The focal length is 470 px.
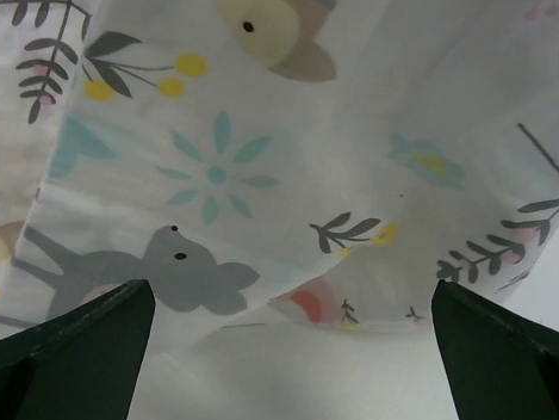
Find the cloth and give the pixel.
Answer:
[306, 121]

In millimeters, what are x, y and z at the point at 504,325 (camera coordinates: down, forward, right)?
(25, 99, 49)

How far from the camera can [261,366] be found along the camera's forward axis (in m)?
0.243

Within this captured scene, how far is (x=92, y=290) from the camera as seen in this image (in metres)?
0.176

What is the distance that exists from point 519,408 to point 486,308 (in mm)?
27

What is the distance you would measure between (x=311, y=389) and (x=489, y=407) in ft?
0.521

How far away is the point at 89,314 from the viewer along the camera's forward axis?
11.1cm

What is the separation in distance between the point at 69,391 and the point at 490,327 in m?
0.092

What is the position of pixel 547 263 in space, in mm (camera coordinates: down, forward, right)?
(38, 327, 191)

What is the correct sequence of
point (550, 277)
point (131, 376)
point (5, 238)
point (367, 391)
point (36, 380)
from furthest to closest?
point (550, 277), point (367, 391), point (5, 238), point (131, 376), point (36, 380)

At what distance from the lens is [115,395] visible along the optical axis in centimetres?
12.0

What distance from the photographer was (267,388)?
242 mm

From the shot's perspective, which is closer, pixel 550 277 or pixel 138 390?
pixel 138 390

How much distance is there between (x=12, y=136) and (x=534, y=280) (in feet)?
1.079

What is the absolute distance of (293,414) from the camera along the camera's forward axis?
0.244 meters

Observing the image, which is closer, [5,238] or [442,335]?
[442,335]

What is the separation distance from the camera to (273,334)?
0.249 meters

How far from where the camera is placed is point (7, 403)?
0.250 feet
